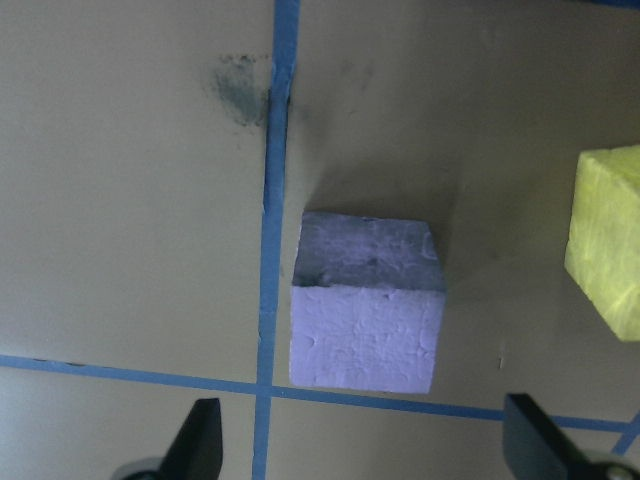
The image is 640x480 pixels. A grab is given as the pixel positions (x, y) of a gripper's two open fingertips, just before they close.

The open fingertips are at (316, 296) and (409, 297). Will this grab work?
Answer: No

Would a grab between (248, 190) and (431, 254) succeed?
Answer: No

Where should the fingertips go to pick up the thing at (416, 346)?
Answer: [[274, 291], [450, 302]]

